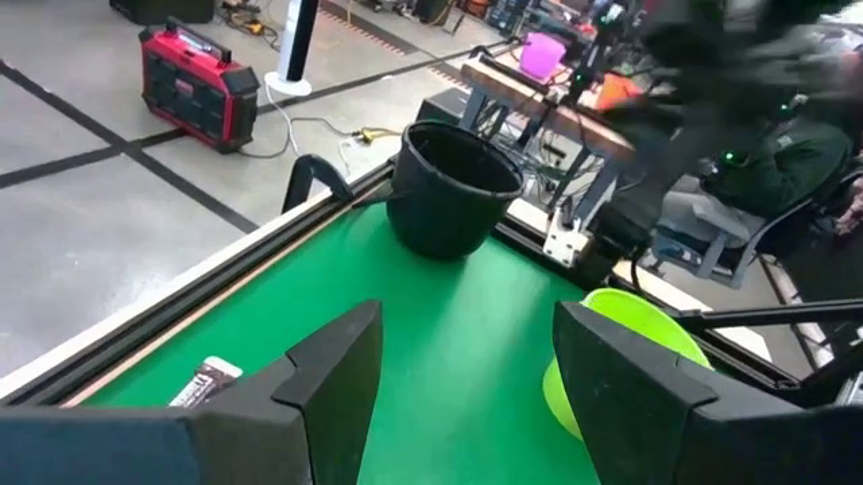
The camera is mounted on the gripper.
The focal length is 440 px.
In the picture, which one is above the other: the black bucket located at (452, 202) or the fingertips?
The black bucket located at (452, 202)
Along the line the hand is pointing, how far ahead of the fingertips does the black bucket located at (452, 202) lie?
Roughly 16.5 in
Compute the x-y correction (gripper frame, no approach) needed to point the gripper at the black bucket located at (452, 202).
Right: 0.4 in, then down: 3.0 in
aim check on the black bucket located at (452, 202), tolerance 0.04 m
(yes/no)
No
